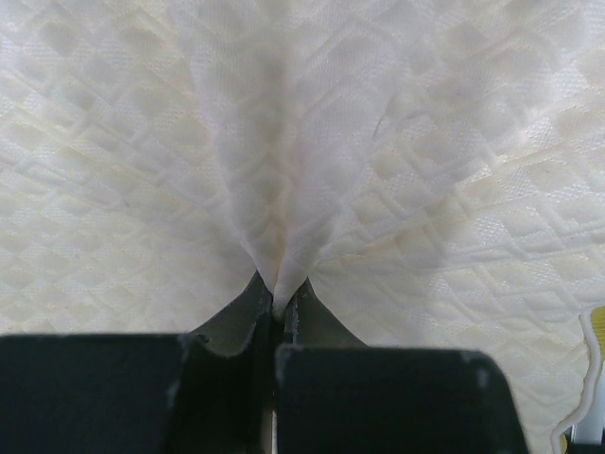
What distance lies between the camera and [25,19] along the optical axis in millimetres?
129

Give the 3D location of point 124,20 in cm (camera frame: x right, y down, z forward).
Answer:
(-6.3, -7.5, 13.1)

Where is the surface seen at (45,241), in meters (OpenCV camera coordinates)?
(-0.106, 0.005, 0.152)

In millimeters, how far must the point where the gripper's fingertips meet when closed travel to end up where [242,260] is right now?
21

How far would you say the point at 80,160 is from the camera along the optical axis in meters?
0.14

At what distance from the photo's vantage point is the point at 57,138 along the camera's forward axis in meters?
0.14

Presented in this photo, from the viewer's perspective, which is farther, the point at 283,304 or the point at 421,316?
the point at 421,316

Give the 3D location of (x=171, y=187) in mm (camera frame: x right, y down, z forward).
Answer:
(-51, -16, 146)

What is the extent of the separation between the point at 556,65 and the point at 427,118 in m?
0.04

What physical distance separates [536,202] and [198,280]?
13.2 cm

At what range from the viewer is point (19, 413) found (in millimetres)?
30

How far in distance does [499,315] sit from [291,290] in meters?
0.09

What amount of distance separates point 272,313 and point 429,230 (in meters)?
0.07

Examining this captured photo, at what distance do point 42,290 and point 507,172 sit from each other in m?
0.19

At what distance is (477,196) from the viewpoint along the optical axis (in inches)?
5.21

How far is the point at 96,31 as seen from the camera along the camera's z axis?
0.13 metres

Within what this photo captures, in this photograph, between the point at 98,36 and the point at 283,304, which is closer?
the point at 283,304

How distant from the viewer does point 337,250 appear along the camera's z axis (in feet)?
0.47

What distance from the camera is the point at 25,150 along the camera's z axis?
143 millimetres

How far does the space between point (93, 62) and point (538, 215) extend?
166 millimetres

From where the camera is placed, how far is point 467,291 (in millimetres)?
139

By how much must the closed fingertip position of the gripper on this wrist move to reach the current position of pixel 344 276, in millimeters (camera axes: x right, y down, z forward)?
(23, 1, -5)

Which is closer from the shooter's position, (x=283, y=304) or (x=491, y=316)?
(x=283, y=304)

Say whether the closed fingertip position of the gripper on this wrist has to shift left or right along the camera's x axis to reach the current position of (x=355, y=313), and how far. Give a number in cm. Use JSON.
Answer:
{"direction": "right", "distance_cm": 2.8}
